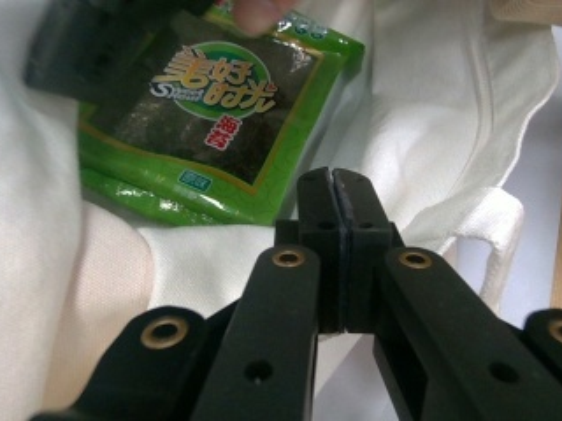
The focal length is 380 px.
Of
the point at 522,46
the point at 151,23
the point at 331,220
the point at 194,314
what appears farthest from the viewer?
the point at 522,46

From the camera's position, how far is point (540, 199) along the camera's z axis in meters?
0.21

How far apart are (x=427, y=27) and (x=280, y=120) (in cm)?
8.7

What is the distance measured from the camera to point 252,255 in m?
0.14

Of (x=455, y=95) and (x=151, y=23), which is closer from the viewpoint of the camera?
(x=151, y=23)

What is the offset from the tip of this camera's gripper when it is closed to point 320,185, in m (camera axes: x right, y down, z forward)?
(0.000, -0.002, -0.005)

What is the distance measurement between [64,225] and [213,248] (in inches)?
1.85

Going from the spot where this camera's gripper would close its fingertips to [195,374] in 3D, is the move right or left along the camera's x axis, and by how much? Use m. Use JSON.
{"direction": "left", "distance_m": 0.024}

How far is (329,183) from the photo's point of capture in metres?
0.10

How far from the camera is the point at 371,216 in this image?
86 millimetres

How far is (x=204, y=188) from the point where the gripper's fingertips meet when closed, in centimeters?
7.0

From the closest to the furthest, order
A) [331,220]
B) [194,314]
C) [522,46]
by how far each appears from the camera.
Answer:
[194,314]
[331,220]
[522,46]

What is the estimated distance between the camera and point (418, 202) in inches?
5.90

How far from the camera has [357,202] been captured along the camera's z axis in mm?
92

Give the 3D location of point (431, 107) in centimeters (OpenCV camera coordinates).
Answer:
(7.0, -4.8, 17.3)

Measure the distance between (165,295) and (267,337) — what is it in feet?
0.23

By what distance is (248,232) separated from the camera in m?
0.15

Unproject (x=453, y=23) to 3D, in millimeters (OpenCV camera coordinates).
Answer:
(82, -89, 176)

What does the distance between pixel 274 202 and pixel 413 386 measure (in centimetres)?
10.6

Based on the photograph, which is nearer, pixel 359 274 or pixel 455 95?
pixel 359 274

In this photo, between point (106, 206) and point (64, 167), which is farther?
point (106, 206)

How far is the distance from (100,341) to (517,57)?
0.640 feet

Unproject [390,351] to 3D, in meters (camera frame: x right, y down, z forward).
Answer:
(0.023, 0.029, 0.077)

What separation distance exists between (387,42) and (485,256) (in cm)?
12.5

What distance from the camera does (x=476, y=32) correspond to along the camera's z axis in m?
0.17

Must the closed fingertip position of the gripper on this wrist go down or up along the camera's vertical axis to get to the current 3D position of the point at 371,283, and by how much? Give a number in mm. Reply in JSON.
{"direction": "down", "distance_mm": 21}

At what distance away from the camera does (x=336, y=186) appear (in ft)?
0.33
